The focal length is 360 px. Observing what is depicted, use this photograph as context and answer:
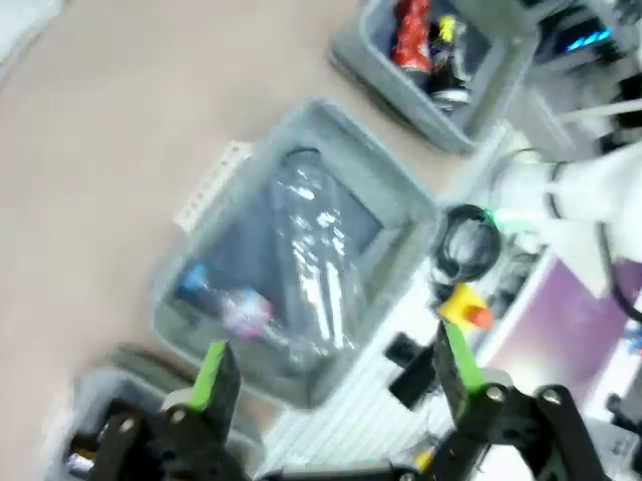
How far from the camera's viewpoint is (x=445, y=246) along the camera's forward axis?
673 millimetres

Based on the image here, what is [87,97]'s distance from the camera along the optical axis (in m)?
0.34

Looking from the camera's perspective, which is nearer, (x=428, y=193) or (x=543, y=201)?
(x=428, y=193)

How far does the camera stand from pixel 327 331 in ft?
1.46

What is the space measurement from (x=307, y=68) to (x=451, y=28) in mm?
226

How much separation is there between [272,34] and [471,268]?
561 mm

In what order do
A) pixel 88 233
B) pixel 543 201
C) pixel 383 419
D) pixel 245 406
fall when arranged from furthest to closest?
pixel 383 419 > pixel 543 201 > pixel 245 406 > pixel 88 233

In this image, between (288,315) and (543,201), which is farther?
(543,201)

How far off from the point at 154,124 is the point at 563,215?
2.220ft

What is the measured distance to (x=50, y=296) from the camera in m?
0.35

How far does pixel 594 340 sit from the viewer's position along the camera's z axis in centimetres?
77.0

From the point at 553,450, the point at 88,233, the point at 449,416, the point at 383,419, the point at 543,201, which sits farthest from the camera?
the point at 449,416

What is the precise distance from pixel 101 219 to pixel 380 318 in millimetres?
340

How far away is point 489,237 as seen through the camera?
698mm

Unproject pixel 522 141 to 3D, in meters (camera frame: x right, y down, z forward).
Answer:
(0.460, -0.239, 0.725)

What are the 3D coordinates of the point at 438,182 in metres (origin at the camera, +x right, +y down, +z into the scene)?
(0.171, -0.092, 0.506)

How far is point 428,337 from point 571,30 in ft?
5.66

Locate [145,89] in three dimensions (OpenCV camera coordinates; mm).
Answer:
(-206, -184, 368)

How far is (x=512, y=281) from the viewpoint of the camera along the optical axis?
2.441 feet

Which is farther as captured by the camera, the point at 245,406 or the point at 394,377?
the point at 394,377

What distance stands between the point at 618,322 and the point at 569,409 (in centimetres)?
111.6

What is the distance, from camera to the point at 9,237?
1.056 feet

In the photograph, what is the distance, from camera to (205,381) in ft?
0.35
